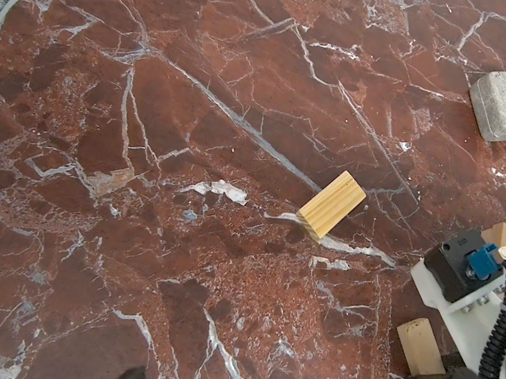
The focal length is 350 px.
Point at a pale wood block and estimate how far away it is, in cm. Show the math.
Position in the image: (342, 195)
Edge pixels: (305, 227), (357, 183)
Apparent size = sqrt((357 - 305)^2 + (227 - 183)^2) = 68 px
Actual size: about 6.2 cm
Depth = focal length * actual size / apparent size = 350 * 6.2 / 68 = 31.9 cm
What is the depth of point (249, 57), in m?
0.348
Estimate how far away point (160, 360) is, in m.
0.255
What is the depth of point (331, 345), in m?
0.290
